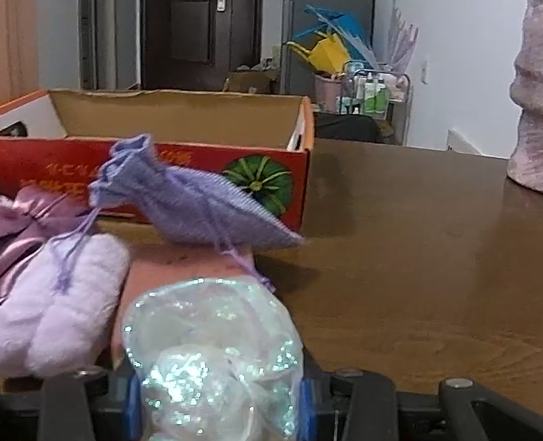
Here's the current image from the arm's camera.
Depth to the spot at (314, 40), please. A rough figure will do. About 275 centimetres.
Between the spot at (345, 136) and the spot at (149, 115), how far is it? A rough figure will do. About 78 centimetres.
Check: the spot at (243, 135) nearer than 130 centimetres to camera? Yes.
